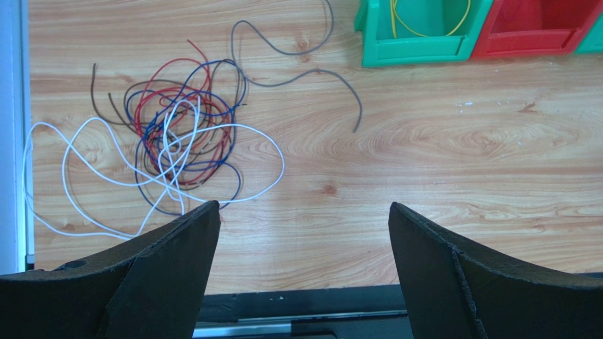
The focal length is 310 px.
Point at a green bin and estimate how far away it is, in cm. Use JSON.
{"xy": [432, 17], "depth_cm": 36.6}
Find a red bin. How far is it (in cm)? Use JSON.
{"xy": [526, 33], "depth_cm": 32.4}
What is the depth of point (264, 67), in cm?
36.2
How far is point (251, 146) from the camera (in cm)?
36.0
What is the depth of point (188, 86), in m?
0.357
